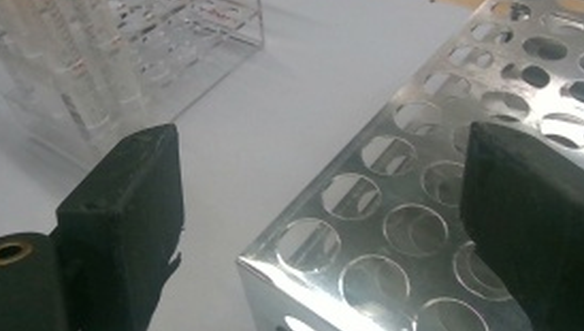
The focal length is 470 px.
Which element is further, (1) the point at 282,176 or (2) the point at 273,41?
(2) the point at 273,41

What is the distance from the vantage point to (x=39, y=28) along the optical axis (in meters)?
0.207

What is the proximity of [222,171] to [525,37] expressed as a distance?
0.549 ft

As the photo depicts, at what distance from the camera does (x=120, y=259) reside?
0.233ft

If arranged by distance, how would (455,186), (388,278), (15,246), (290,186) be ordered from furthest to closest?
(290,186)
(455,186)
(388,278)
(15,246)

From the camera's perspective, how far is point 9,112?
313 millimetres

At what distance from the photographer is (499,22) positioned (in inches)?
8.63

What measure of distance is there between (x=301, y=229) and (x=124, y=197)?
82 millimetres

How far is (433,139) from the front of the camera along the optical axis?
0.170 metres

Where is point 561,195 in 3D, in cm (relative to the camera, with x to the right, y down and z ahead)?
(4.3, 0.5, 7.4)

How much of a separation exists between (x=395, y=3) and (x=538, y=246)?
1.088 ft

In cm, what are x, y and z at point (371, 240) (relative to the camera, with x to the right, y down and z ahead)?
(2.5, 2.3, 14.3)

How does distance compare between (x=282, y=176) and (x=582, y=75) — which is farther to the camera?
(x=282, y=176)

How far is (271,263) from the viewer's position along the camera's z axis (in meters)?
0.141

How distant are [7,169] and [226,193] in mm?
138

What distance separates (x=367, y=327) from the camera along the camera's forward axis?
12.5 cm

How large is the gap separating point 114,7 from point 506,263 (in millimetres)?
249

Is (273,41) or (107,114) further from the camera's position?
(273,41)

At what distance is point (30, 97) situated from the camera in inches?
9.69

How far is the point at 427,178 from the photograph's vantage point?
158mm

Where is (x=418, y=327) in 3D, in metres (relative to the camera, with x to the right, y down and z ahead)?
(0.034, 0.043, 0.124)

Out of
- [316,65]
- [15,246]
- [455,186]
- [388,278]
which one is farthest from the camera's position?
[316,65]
